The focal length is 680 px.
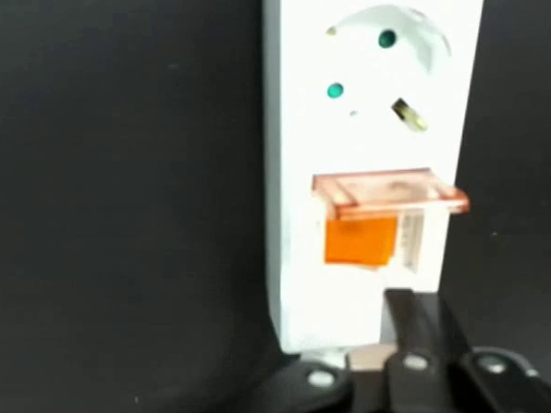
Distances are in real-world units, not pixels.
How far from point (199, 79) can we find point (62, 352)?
112 millimetres

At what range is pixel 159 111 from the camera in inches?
8.12

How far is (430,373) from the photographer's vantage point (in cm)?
12.2

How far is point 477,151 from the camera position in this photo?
0.227m

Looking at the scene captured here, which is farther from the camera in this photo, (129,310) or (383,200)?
(129,310)

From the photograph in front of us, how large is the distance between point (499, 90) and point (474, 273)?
0.071m

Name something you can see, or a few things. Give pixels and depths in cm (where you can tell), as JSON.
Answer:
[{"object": "white adapter", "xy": [362, 146]}, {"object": "clear reddish cover", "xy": [387, 190]}, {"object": "switch", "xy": [361, 242], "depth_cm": 18.6}]

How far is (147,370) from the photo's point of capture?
252mm

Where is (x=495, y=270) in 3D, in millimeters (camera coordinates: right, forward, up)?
(83, 251, -24)

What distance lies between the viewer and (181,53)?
0.199 metres

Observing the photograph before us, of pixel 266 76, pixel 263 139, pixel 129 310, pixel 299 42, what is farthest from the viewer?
pixel 129 310

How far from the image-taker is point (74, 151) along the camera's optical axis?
209mm

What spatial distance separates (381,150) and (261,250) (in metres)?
0.067

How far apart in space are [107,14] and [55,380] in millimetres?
134

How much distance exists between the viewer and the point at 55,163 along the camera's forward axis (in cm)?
21.0

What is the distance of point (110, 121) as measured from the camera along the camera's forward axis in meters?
0.206

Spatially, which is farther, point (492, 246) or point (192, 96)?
point (492, 246)

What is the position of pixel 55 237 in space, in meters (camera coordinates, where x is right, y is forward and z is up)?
(-0.071, 0.221, -0.010)
